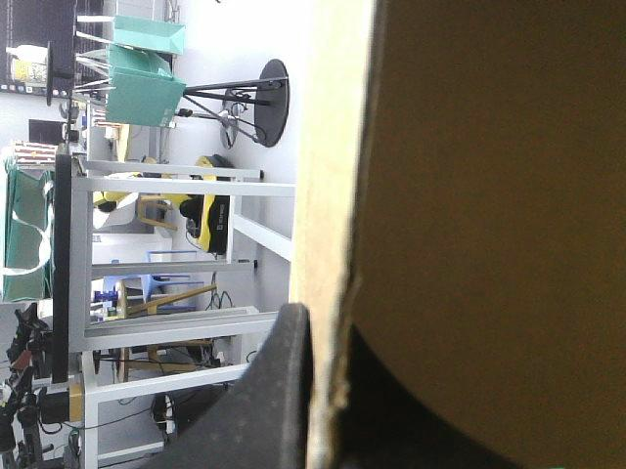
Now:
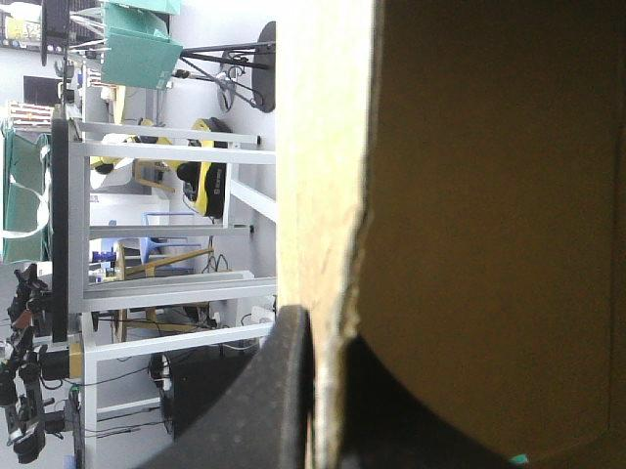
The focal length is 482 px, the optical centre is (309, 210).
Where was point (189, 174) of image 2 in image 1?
[192, 211]
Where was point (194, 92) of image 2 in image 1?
[196, 130]
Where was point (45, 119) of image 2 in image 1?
[49, 157]
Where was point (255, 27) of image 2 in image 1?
[256, 65]
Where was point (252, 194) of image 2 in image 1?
[256, 228]
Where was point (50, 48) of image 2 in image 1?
[55, 92]
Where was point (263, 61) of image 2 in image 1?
[265, 97]
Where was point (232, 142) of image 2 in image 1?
[235, 177]
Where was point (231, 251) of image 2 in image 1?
[234, 287]
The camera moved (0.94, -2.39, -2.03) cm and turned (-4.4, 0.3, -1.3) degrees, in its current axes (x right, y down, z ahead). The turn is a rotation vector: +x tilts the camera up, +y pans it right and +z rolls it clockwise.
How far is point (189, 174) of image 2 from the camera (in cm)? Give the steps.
Match in image 1: (192, 211)
Lens distortion: small
With the camera's turn undone = (192, 211) rotated by (4.4, -0.3, 1.3) degrees = (189, 171)
Parallax in y = 171 − 174 = -3 px, too small to triangulate
Depth ≈ 325.3 cm
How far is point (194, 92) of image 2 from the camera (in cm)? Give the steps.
Match in image 1: (196, 130)
Lens distortion: small
With the camera's turn undone = (196, 130) rotated by (4.4, -0.3, 1.3) degrees = (194, 89)
Parallax in y = 89 − 92 = -3 px, too small to triangulate
Depth ≈ 385.9 cm
